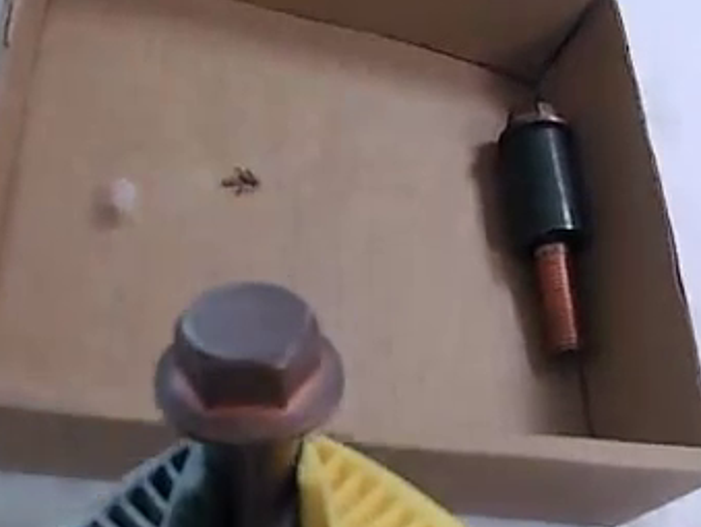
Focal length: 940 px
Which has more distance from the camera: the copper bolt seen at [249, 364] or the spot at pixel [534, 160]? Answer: I'd go with the spot at pixel [534, 160].
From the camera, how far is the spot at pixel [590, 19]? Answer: It's roughly 28.0 cm from the lens.
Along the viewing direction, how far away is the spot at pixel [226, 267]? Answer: Roughly 22.8 cm from the viewpoint.
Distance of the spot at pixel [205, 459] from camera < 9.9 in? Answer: Yes.
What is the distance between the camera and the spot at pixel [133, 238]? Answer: The spot at pixel [133, 238] sits about 22.2 cm away.
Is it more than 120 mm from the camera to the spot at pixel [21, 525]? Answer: Yes.
